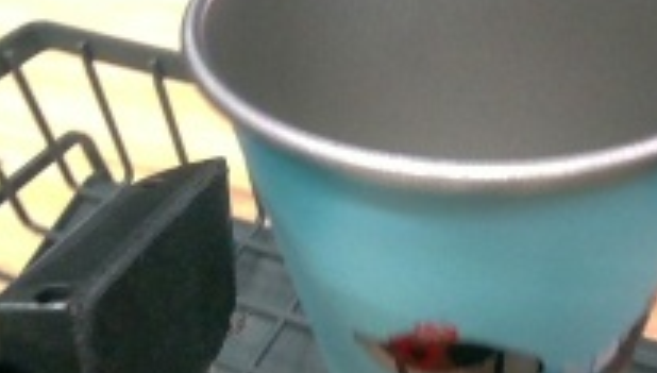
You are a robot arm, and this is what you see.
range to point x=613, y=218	3.1 inches
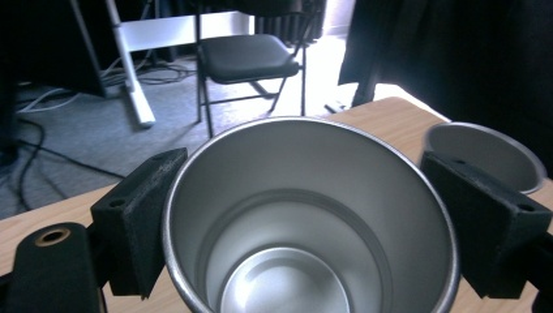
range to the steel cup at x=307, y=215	4.4 inches
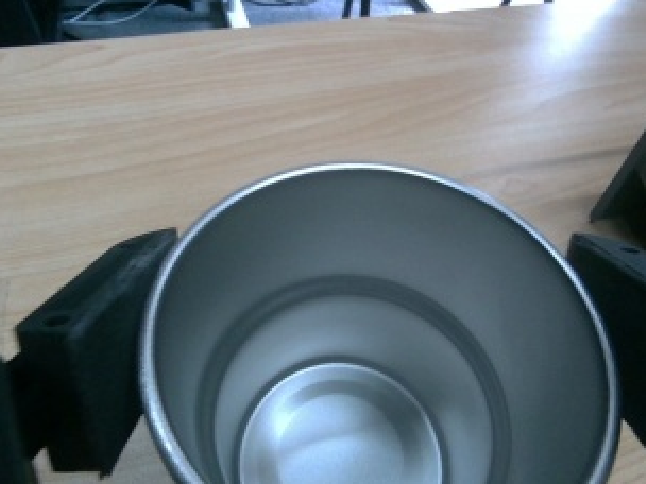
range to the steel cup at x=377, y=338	4.4 inches
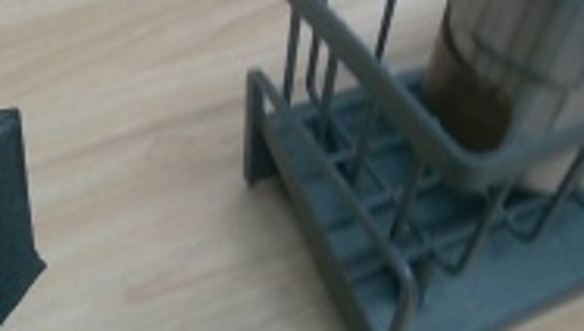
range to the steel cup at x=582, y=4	6.2 inches
